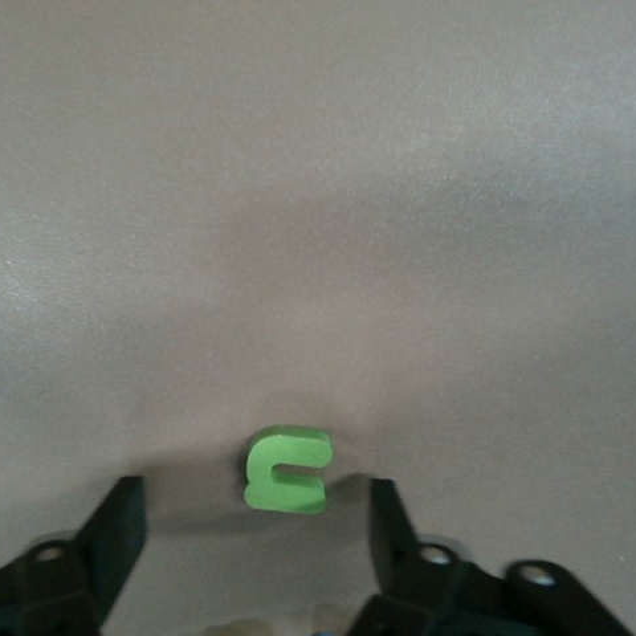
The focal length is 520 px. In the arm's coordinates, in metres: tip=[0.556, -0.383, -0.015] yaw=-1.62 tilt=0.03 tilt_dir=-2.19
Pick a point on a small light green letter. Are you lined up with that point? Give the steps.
Small light green letter: at (278, 490)
Spot straight below the gripper: (255, 517)
Error right in the image: about 0.007 m
Error up in the image: about 0.015 m
Image right, in the arm's axes = (cos(yaw), sin(yaw)) = (cos(-1.62), sin(-1.62)) = (-0.049, -0.999)
Image up, in the arm's axes = (-sin(yaw), cos(yaw)) = (0.999, -0.049)
Move = error right * image right + error up * image up = 0.007 * (-0.049, -0.999) + 0.015 * (0.999, -0.049) = (0.015, -0.008) m
Target = tip + move = (0.556, -0.383) + (0.015, -0.008) = (0.571, -0.391) m
Distance to move = sqrt(0.015^2 + (-0.008)^2) = 0.017 m
Lined up (within 0.02 m)? 0.017 < 0.02, so yes
